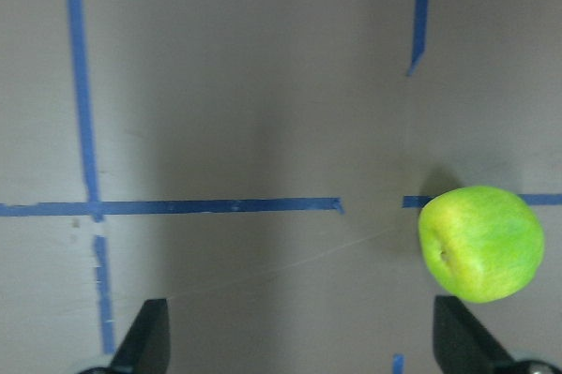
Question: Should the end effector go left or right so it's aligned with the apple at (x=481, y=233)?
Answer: From what I can see, right.

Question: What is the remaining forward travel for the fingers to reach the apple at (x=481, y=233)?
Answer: About 0.138 m, forward only.

